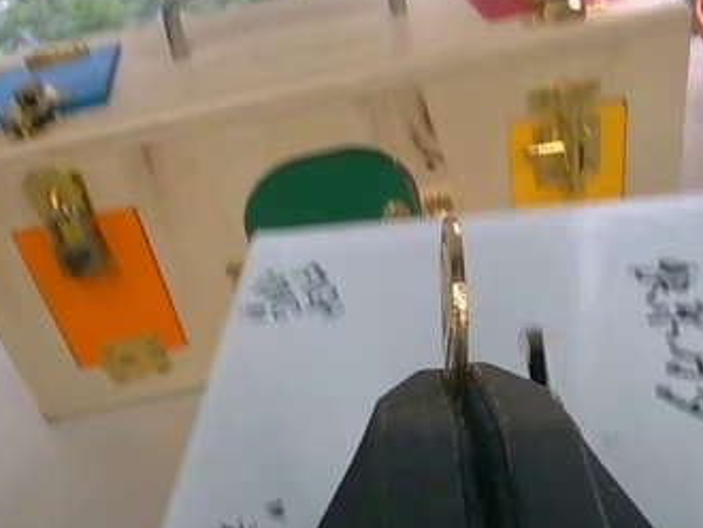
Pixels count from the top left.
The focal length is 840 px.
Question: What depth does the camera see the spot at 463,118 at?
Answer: 308 millimeters.

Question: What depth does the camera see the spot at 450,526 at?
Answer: 64 millimeters.

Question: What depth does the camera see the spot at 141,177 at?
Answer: 306 millimeters.

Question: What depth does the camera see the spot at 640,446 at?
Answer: 118 millimeters.

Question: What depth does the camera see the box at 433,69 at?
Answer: 301 millimeters.

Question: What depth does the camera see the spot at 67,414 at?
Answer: 356 millimeters.

